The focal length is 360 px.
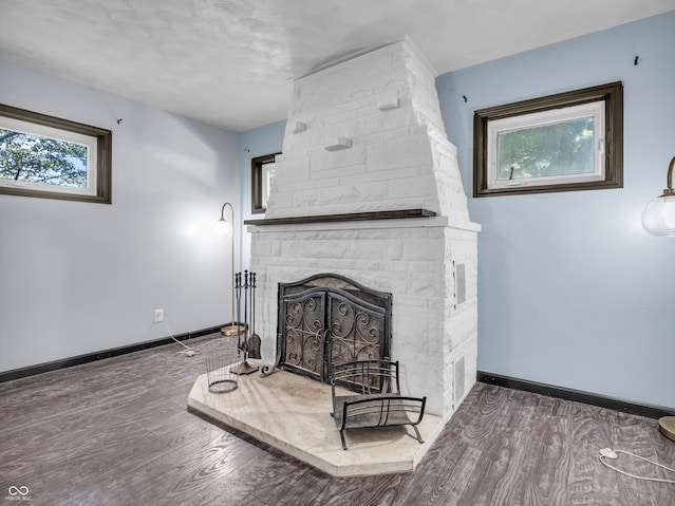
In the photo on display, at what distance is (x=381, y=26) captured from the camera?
2307mm

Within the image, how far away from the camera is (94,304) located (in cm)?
325

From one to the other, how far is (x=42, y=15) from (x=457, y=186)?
2.92m

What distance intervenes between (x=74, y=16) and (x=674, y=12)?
3.67 m

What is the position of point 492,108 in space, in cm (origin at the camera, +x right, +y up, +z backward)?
(118, 110, -273)

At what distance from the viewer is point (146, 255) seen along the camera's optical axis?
143 inches

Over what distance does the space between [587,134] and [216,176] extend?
3697 millimetres

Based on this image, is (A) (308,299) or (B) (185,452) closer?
(B) (185,452)

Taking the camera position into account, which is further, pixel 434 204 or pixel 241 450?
pixel 434 204

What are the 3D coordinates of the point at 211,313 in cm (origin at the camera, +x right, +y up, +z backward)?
(-150, -72, -427)

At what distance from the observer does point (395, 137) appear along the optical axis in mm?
2423

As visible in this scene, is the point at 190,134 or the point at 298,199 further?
the point at 190,134

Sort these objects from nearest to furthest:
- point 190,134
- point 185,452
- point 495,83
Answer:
point 185,452, point 495,83, point 190,134

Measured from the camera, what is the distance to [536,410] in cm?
234

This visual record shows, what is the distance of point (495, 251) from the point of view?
2737 mm

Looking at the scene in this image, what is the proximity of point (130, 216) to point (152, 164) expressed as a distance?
59 centimetres

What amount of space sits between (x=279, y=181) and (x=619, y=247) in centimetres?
250

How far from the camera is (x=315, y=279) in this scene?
2.75 metres

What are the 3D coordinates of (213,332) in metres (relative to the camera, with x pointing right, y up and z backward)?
(-1.47, -0.94, -4.26)

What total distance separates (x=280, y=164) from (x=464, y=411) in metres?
2.33

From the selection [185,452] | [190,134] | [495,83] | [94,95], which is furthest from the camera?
[190,134]

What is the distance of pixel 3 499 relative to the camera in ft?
4.95

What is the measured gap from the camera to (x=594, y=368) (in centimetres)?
239
